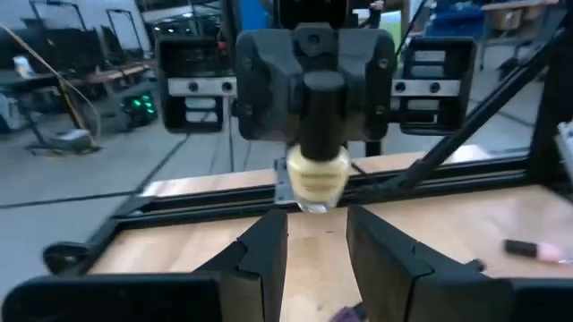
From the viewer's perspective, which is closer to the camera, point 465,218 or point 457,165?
point 465,218

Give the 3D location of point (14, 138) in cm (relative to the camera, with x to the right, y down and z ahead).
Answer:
(-413.8, -39.1, 432.8)

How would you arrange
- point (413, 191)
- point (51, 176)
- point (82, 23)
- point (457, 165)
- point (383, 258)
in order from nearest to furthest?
point (383, 258)
point (413, 191)
point (457, 165)
point (51, 176)
point (82, 23)

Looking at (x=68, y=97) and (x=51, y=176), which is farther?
(x=68, y=97)

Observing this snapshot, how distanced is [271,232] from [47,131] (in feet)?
16.692

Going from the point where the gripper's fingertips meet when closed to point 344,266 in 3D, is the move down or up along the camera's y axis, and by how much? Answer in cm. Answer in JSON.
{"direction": "down", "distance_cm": 11.3}

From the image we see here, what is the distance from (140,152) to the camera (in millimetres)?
3342

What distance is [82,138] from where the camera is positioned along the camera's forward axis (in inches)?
141.75

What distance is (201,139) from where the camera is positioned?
11.430ft

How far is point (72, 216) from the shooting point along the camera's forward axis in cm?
222.4

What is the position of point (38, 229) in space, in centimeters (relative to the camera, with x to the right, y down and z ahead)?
(-186.4, 48.6, 212.9)

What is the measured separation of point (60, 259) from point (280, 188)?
35.8 cm

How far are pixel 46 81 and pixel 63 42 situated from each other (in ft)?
1.905

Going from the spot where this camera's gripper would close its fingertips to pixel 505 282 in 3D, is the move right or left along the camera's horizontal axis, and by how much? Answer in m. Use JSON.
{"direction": "right", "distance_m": 0.018}

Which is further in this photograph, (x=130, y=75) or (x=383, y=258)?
(x=130, y=75)

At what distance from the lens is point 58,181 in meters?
2.887

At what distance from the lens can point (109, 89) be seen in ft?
13.191

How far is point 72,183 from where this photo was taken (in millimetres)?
2782

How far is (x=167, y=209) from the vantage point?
532 millimetres

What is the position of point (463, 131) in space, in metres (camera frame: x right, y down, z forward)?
(0.267, -0.051, 0.442)

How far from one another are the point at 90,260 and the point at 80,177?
305.6cm

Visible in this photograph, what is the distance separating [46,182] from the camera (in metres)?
2.904

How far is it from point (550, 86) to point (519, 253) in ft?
0.834

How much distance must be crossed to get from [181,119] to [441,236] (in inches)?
14.75

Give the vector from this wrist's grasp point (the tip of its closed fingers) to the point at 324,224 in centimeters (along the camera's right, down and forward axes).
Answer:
(4.5, 7.6, 34.4)

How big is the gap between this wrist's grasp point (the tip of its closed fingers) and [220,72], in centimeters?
11.0

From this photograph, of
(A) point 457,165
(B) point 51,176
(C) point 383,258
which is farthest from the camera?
(B) point 51,176
